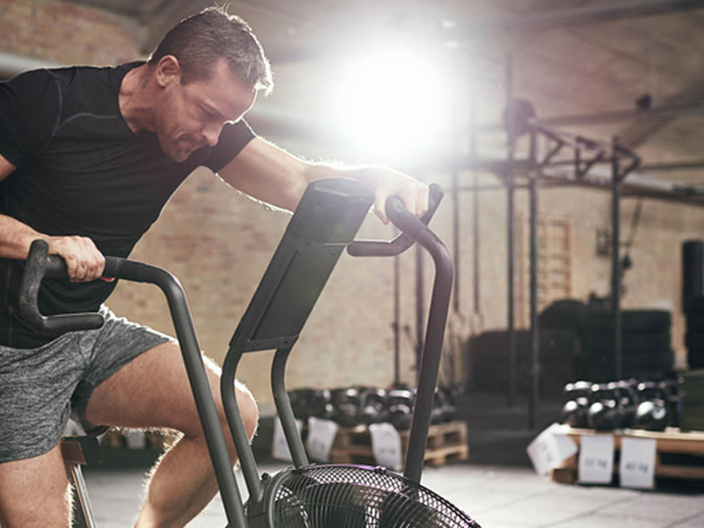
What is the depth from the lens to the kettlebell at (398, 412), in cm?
608.6
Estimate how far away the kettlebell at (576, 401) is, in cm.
571.5
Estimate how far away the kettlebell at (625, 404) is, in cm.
560.5
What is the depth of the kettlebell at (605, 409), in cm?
553.9
